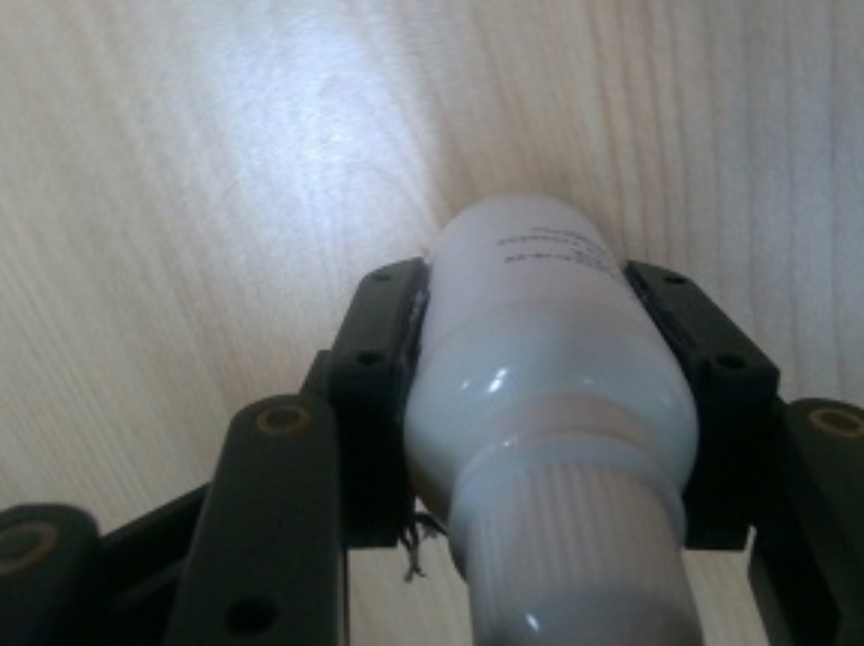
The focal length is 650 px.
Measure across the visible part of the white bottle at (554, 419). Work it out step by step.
True size: about 3.2 cm
Endpoints: (404, 422), (694, 418)
Size in the image = sqrt((694 - 404)^2 + (422 - 418)^2) = 290 px
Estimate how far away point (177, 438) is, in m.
0.149
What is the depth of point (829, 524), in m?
0.057
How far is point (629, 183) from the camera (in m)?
0.120
